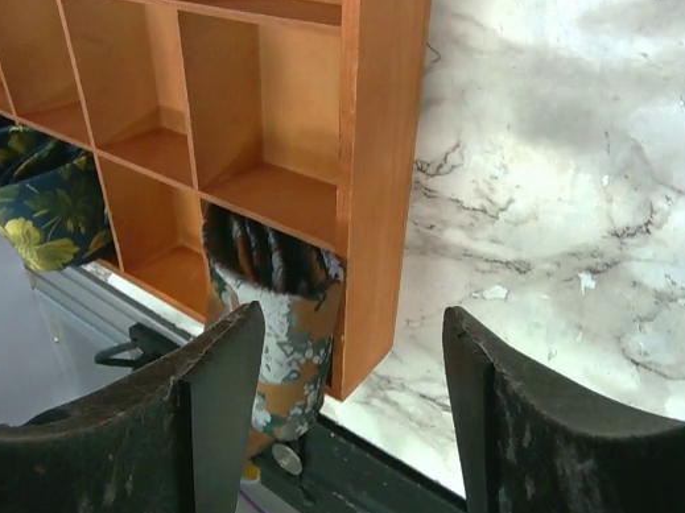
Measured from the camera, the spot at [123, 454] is 2.7 inches away.
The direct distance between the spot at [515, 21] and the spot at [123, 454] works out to 7.0 inches.
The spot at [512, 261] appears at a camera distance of 8.7 inches.
